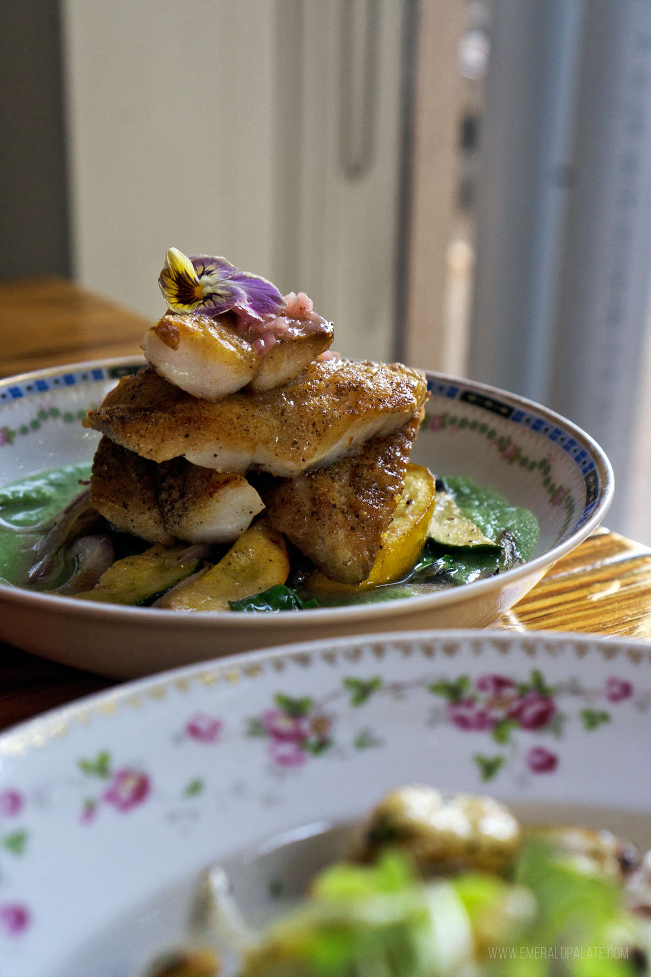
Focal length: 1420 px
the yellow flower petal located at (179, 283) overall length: 2.0 cm
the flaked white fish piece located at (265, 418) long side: 10.2 cm
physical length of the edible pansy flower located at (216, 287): 3.9 cm
